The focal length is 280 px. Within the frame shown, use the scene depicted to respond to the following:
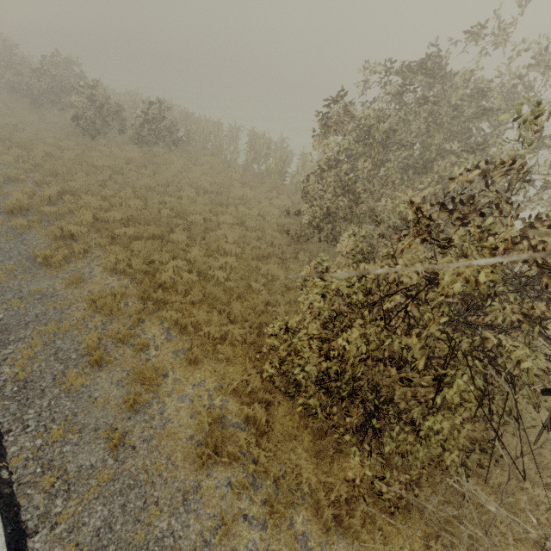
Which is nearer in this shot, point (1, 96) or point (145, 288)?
point (145, 288)

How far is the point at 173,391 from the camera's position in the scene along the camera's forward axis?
5.77 m

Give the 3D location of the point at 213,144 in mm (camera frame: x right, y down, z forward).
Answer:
(-4043, -8504, 17844)

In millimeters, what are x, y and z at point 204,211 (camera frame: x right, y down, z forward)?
(-2985, -2696, 11578)

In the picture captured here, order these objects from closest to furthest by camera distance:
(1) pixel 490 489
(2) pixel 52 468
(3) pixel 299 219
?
(2) pixel 52 468 < (1) pixel 490 489 < (3) pixel 299 219

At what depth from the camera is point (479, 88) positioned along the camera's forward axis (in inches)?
271

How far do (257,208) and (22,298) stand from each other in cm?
886

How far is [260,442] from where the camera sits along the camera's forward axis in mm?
5176

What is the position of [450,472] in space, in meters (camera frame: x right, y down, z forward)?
(3.08, 3.46, 4.84)

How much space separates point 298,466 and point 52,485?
13.2 ft

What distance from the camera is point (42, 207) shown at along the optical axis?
998 cm

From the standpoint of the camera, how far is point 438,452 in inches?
152

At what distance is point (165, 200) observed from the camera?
11.6 m

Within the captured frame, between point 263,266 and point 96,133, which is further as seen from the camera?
point 96,133

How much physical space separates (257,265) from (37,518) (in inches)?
292

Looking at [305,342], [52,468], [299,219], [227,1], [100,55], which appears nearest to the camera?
[305,342]

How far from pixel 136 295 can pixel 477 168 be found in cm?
749

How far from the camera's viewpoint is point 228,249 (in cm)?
945

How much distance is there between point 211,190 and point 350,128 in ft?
24.5

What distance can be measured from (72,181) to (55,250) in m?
4.36

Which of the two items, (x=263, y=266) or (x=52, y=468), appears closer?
(x=52, y=468)

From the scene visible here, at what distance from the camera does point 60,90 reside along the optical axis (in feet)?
66.6
